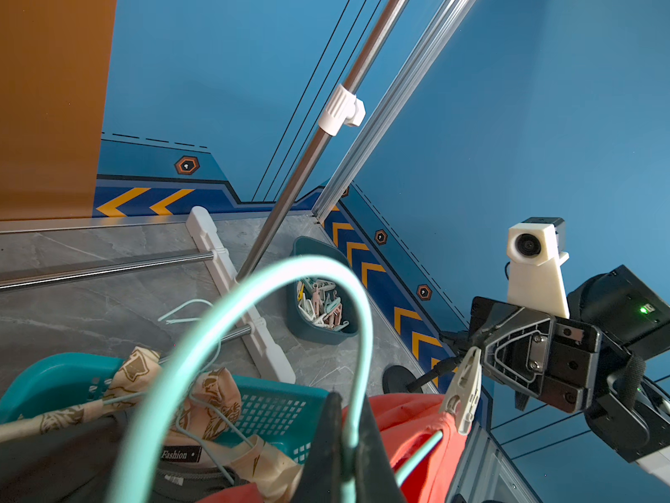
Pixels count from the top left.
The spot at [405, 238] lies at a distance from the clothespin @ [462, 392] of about 61.7 centimeters.
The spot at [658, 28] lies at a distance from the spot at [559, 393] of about 62.8 centimeters.
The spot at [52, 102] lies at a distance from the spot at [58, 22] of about 9.5 centimeters.
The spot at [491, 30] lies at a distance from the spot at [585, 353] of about 66.8 centimeters.
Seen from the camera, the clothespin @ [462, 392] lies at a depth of 20.3 centimeters.
